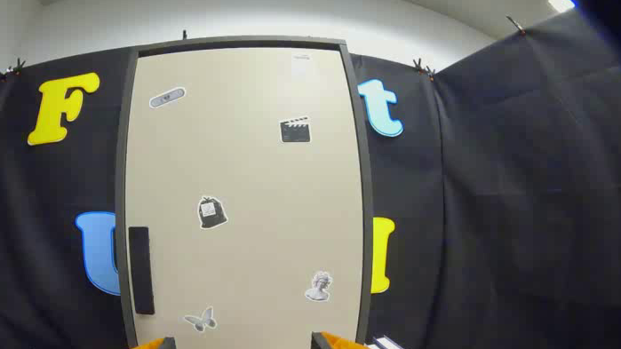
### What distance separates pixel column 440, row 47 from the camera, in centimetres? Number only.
132.9

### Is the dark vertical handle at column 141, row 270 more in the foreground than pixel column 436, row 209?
Yes.

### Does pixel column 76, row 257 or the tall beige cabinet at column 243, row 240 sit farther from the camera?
pixel column 76, row 257

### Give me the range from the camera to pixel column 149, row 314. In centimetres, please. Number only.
33.0

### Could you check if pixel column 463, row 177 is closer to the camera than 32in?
No.

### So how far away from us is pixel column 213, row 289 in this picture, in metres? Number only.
0.359

